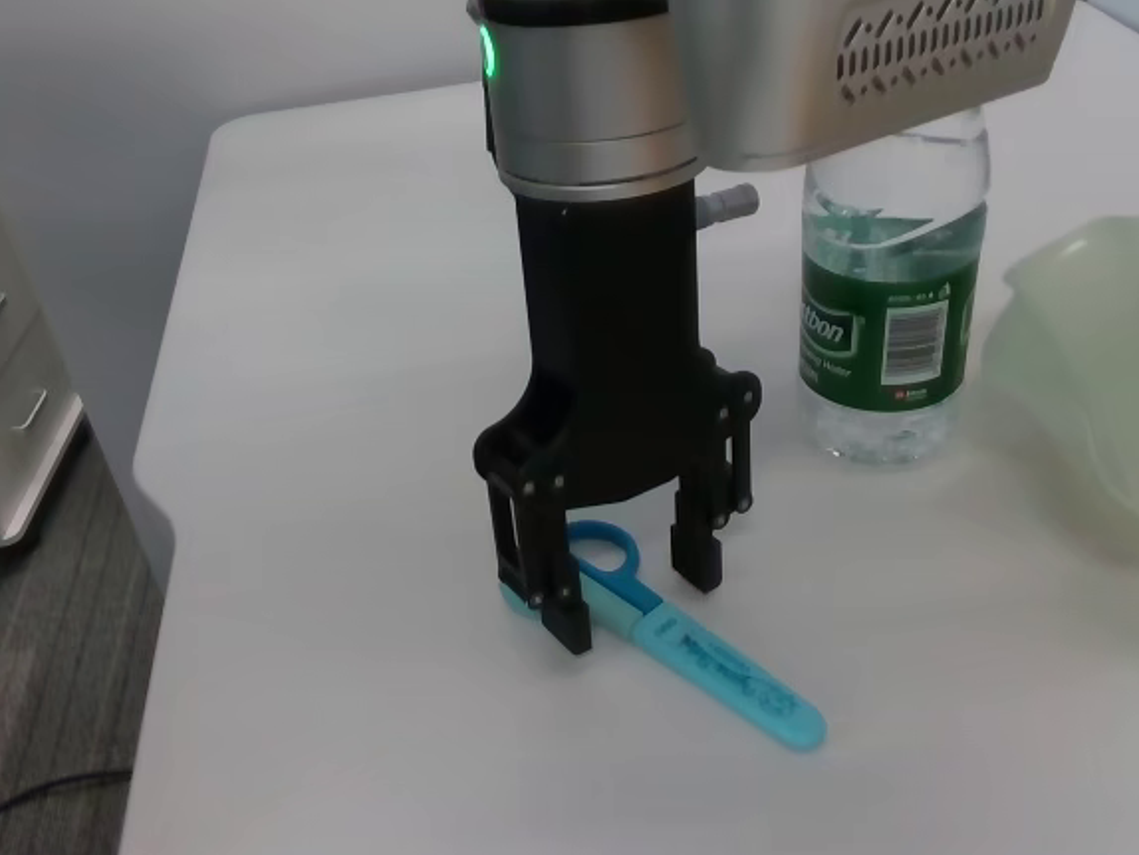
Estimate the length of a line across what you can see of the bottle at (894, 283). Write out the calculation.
True span ~ 5.7 cm
Edge pixels: (802, 281), (975, 286)
Span in the image = sqrt((975 - 802)**2 + (286 - 281)**2) = 173 px
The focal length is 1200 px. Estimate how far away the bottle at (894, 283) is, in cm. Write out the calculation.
Depth = focal length * true span / span in the image = 1200 * 5.7 / 173 = 39.5 cm
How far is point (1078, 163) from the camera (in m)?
0.63
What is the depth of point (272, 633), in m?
0.41
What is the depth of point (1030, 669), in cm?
36.8
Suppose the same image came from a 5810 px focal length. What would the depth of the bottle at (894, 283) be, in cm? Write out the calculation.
Depth = focal length * true span / span in the image = 5810 * 5.7 / 173 = 191.4 cm
